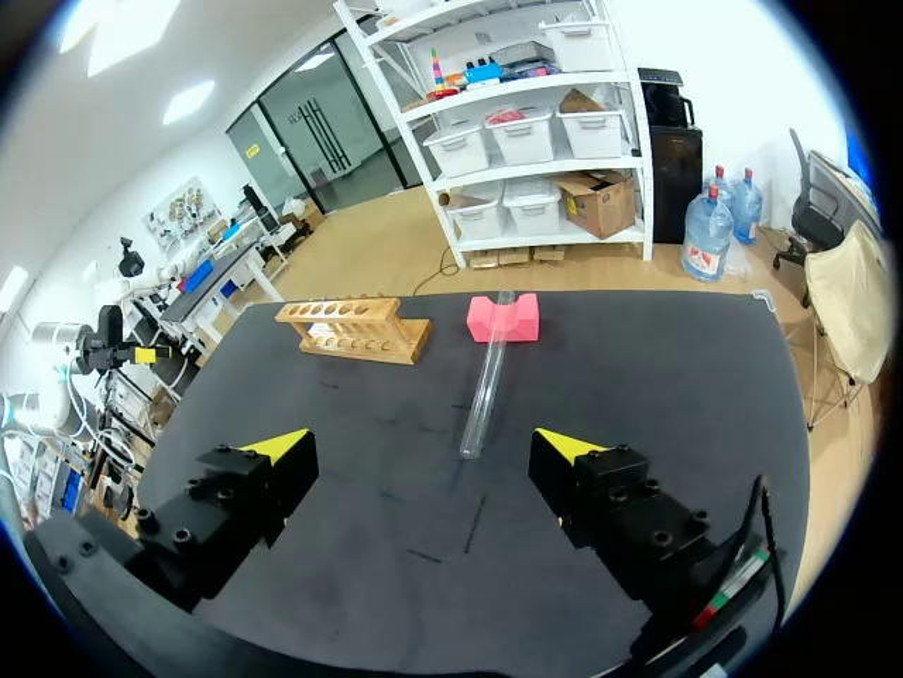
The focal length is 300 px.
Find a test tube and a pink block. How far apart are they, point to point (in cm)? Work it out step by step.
Test tube: at (481, 410), depth ~ 30.0 cm
Pink block: at (518, 318), depth ~ 32.3 cm
Difference in the image plane ~ 10.6 cm
Depth difference = 32.3 - 30.0 = 2.3 cm
Distance = sqrt(difference in the image plane**2 + depth difference**2) = sqrt(10.6**2 + 2.3**2) = 10.8 cm
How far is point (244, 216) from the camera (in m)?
3.515
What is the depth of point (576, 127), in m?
0.946
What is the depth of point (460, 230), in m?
1.711
